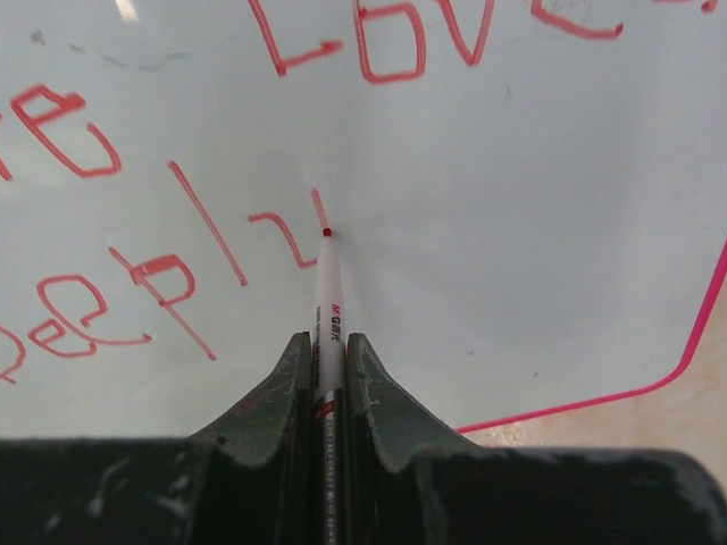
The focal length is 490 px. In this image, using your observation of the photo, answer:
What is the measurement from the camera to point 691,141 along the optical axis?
7.14 inches

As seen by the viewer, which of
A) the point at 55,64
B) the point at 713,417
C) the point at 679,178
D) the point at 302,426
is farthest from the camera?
the point at 713,417

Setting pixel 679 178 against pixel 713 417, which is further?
pixel 713 417

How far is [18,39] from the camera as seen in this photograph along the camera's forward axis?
0.133m

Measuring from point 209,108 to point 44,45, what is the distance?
47mm

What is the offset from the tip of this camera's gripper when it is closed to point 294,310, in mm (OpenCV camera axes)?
(-21, -5, 65)

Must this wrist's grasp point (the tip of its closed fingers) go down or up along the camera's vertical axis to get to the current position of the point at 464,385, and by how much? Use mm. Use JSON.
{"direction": "down", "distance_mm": 40}

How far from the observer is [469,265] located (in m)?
0.209

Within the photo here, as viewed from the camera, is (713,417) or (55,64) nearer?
(55,64)

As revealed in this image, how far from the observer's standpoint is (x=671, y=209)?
0.203m

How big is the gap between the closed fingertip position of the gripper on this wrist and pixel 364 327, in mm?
78

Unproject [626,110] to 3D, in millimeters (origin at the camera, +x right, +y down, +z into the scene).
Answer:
(90, -55, 170)

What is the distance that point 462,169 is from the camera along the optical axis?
17.7 centimetres

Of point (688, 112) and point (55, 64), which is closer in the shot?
point (55, 64)

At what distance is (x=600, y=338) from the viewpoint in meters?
0.256

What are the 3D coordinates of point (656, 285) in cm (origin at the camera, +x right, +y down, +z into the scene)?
(13.7, 0.6, 23.3)

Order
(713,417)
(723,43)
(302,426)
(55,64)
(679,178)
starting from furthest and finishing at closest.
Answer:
1. (713,417)
2. (679,178)
3. (723,43)
4. (55,64)
5. (302,426)

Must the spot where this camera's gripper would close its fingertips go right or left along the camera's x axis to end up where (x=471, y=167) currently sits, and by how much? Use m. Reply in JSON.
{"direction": "right", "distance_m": 0.047}

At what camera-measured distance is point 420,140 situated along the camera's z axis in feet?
0.548

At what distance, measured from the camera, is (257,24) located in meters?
0.137

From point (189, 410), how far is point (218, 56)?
181mm

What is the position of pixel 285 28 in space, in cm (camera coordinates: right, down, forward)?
(-2.2, -7.0, 13.9)

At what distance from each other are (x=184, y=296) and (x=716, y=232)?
0.749 ft

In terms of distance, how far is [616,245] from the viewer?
21.2 cm

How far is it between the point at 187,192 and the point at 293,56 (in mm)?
59

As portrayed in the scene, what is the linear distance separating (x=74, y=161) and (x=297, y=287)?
9.3 centimetres

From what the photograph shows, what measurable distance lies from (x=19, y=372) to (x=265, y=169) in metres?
0.159
